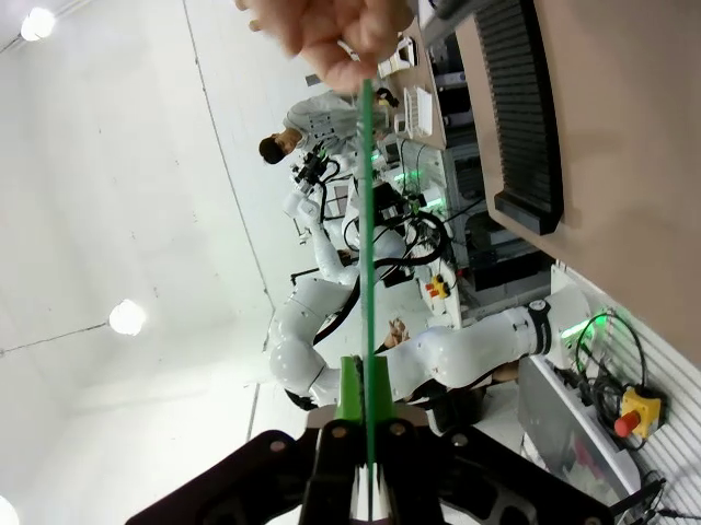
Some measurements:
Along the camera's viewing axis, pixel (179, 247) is 16.0 ft out.
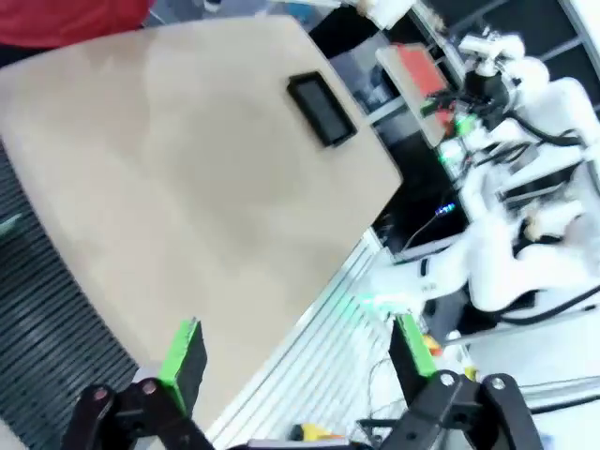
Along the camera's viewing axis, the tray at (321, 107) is 2.5 ft out.
